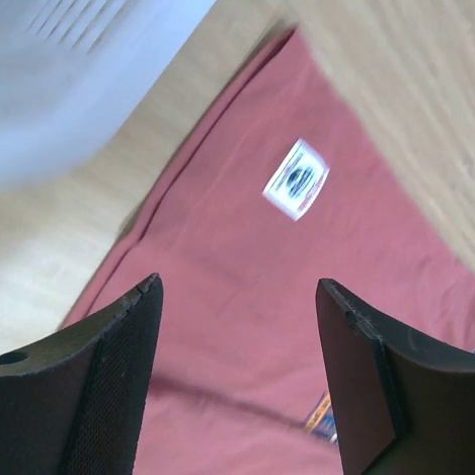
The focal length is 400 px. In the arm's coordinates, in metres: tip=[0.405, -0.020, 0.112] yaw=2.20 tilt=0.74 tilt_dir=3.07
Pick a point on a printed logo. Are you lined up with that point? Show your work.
Printed logo: pixel (294, 186)
Going straight down, the gripper lands at: (157, 217)
Gap right in the picture: about 0.095 m
Gap up in the picture: about 0.009 m
Picture right, in the arm's axes = (cos(yaw), sin(yaw)) = (cos(2.20), sin(2.20)) = (-0.589, 0.808)
Picture up, in the arm's axes = (-sin(yaw), cos(yaw)) = (-0.808, -0.589)
Move = gap right * picture right + gap up * picture up = 0.095 * (-0.589, 0.808) + 0.009 * (-0.808, -0.589) = (-0.063, 0.071) m
Target = tip + move = (0.405, -0.020) + (-0.063, 0.071) = (0.342, 0.051) m
Distance to move = sqrt((-0.063)^2 + 0.071^2) = 0.095 m
Lined up (within 0.02 m)? 0.095 >= 0.02, so no
